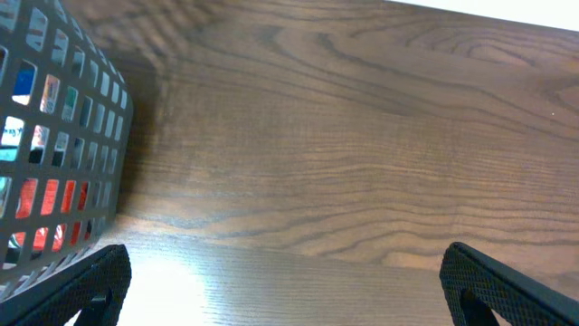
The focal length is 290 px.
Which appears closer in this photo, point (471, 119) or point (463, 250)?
point (463, 250)

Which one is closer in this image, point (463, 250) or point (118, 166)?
point (463, 250)

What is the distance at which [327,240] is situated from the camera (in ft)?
1.19

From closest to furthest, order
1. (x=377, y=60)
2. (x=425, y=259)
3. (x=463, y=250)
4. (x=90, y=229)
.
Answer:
1. (x=463, y=250)
2. (x=90, y=229)
3. (x=425, y=259)
4. (x=377, y=60)

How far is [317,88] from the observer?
38.4cm

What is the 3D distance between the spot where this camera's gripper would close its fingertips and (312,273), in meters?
0.28

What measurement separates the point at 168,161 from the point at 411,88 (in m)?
0.33

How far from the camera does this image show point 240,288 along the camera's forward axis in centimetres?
35.1

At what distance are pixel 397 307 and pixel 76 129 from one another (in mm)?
388

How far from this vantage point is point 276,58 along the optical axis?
386 mm

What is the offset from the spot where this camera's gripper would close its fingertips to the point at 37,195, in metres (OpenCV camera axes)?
(-0.172, -0.012, 0.106)

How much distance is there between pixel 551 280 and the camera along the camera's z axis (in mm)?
370

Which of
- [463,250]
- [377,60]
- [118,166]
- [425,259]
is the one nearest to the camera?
[463,250]

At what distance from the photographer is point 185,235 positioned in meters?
0.35

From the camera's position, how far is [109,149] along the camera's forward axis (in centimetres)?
30.2

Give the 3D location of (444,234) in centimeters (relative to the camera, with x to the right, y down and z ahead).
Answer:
(20.0, 9.3, 37.0)

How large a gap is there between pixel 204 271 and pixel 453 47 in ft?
1.44

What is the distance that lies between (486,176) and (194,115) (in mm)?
387

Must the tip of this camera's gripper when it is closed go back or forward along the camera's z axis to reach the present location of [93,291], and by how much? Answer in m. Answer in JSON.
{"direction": "back", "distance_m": 0.020}

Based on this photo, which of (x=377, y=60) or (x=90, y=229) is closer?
(x=90, y=229)

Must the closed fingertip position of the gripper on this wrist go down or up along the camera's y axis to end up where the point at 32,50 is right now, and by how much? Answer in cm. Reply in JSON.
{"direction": "up", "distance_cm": 10.3}

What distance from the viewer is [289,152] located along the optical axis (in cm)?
37.3

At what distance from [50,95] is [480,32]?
0.50m

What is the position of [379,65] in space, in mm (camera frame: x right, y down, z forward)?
(124, -128, 392)

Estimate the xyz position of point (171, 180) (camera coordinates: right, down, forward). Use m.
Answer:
(-0.142, 0.024, 0.362)

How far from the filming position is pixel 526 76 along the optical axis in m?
0.40

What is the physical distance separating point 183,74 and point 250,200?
184 millimetres
